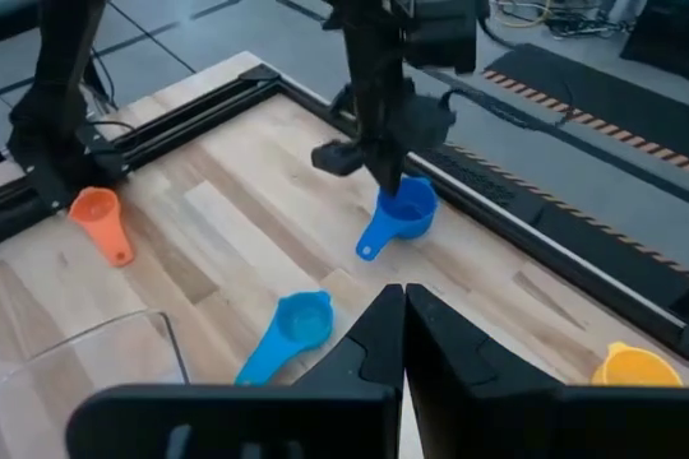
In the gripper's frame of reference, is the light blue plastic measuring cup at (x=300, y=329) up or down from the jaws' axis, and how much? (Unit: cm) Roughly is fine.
down: 22cm

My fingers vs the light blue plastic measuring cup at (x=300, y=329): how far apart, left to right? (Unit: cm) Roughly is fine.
left: 9cm

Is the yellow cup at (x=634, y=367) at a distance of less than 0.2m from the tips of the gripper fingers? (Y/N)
N

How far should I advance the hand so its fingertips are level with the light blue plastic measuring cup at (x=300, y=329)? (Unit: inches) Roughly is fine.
approx. 12in

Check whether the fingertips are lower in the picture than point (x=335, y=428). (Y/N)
N

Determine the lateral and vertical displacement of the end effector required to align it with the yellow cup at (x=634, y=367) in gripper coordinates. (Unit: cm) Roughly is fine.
right: 26cm; down: 22cm

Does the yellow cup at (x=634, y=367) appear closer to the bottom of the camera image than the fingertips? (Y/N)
Y

